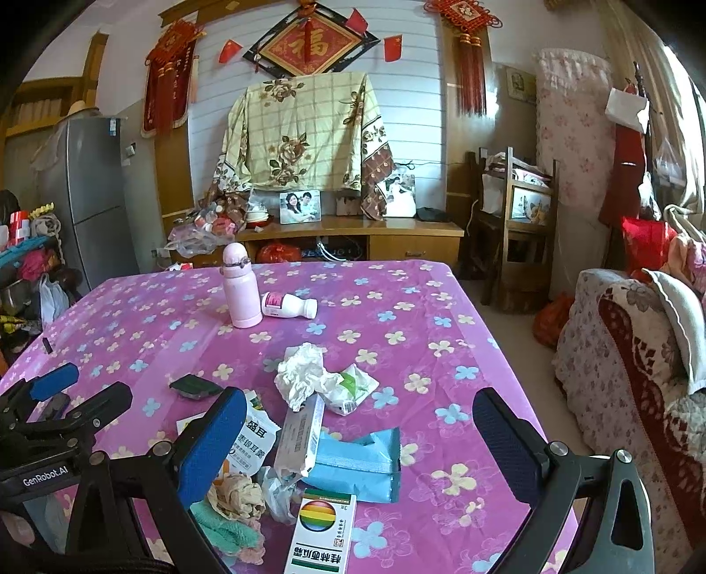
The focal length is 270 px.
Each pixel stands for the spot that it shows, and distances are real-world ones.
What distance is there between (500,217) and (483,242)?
0.288 meters

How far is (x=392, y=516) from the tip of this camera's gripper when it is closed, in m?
0.189

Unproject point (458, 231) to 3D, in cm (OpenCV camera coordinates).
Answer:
(57.4, -45.9, 138.8)

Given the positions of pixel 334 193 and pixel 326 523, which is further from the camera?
pixel 334 193

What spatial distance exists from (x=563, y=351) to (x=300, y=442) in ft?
3.458

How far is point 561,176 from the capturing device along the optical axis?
109.8 cm

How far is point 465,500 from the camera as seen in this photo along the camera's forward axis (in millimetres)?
221

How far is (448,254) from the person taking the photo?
57.82 inches

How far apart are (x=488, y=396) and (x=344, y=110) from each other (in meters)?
1.650

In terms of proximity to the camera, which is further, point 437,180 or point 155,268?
point 155,268

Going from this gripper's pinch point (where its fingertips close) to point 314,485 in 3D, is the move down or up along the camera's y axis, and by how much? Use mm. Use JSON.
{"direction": "down", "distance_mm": 139}

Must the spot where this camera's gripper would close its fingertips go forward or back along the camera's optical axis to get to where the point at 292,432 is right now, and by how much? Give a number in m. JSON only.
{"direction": "forward", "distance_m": 0.145}

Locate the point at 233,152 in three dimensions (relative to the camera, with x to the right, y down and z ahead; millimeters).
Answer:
(-712, -948, 1275)

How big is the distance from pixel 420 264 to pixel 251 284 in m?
0.512

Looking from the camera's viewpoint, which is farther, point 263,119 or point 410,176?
point 410,176

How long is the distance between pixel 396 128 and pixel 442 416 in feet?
5.493

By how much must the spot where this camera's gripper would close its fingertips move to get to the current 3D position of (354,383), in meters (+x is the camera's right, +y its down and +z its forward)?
(-0.002, 0.057, 0.232)

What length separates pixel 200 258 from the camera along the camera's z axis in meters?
1.398

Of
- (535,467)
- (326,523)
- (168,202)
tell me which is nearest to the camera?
(535,467)

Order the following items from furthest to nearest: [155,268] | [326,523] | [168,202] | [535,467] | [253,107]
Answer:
[155,268] > [168,202] > [253,107] > [326,523] > [535,467]

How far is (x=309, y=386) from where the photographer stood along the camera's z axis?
1.081ft

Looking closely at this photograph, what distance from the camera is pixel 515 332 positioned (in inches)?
48.09

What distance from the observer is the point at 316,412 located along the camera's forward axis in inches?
11.63

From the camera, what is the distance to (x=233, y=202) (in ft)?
4.612

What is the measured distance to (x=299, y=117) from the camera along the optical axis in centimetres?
125.1

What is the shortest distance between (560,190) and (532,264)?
1.712 feet

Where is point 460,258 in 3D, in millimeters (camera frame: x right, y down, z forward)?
(709, -372, 1709)
